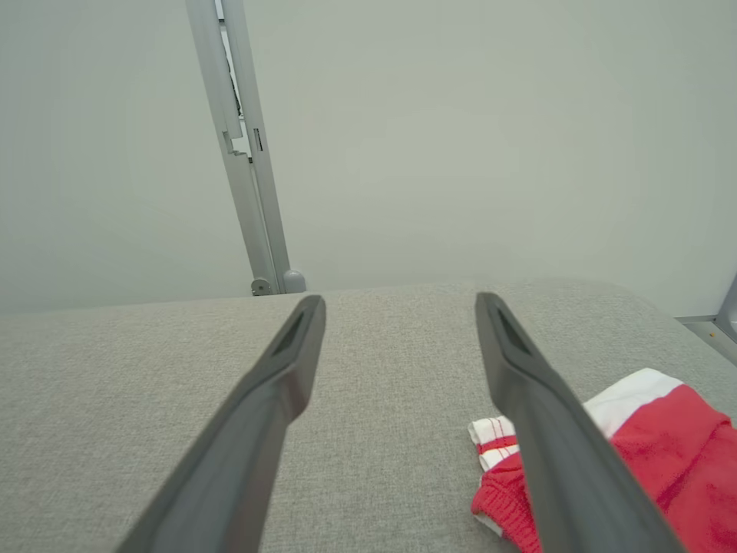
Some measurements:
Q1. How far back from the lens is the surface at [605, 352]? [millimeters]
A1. Around 304 millimeters.

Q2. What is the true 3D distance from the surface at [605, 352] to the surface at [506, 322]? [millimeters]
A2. It's about 271 millimeters.

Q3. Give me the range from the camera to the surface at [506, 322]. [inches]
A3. The camera is 3.7 inches from the surface at [506, 322].

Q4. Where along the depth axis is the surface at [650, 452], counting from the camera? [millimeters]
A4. I'd estimate 178 millimeters.

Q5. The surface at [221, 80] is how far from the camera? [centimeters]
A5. I'd estimate 57.4 centimeters.

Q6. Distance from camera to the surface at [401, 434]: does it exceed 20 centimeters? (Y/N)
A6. Y

